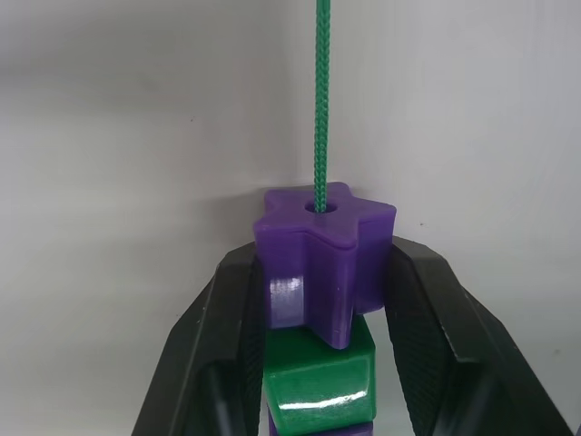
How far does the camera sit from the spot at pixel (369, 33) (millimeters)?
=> 86 millimeters
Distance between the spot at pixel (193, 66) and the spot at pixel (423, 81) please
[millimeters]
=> 59 millimeters
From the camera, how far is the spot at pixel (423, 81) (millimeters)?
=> 92 millimeters
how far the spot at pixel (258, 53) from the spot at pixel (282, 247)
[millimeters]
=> 48 millimeters
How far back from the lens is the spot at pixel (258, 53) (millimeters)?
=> 87 millimeters
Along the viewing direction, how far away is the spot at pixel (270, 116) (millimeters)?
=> 93 millimeters
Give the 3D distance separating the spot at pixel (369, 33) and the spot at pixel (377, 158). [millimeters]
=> 32 millimeters
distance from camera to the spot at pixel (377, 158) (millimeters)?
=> 99 millimeters
